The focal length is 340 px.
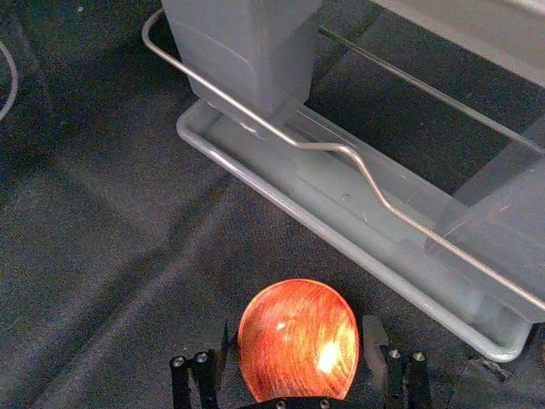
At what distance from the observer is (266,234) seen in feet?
0.68

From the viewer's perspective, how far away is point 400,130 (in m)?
0.24

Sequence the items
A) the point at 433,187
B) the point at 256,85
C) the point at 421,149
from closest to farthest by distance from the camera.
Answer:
the point at 256,85, the point at 433,187, the point at 421,149

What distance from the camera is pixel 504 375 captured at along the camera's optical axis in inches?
6.98

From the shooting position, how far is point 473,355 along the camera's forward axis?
18.1 cm

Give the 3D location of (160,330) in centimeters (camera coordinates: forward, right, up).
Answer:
(18.7, -6.3, -7.0)

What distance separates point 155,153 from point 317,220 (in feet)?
0.40

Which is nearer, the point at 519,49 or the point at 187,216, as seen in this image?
the point at 519,49

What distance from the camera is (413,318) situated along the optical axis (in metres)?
0.19

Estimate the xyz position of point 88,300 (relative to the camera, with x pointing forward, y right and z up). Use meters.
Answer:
(0.193, -0.106, -0.055)

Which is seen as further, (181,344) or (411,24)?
(411,24)

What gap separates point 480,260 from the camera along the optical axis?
0.14 metres

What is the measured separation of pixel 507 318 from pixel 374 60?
195 mm

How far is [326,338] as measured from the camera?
16.3 centimetres

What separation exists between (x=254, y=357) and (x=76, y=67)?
0.818 ft

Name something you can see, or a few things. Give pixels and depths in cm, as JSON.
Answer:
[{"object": "spoon bowl", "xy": [299, 340], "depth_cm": 16.4}]

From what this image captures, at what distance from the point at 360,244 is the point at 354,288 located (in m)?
0.03

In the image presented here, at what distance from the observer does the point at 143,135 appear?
235 mm
